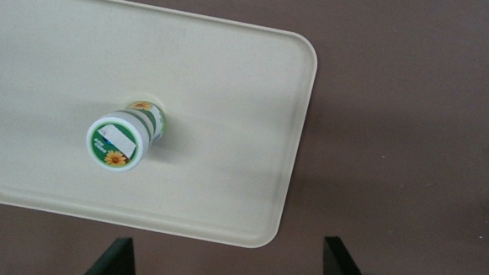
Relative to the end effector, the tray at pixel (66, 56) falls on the left.
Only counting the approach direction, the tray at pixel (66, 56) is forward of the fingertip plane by 22.3 centimetres.
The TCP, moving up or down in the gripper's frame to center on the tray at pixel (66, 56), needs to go 10.7 centimetres up.
